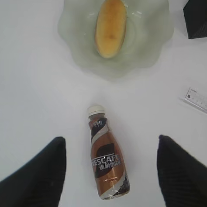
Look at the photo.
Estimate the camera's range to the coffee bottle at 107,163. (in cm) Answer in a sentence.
The coffee bottle at 107,163 sits about 36.9cm away.
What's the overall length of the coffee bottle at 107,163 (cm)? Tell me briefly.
Approximately 16.4cm.
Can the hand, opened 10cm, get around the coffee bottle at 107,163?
Yep.
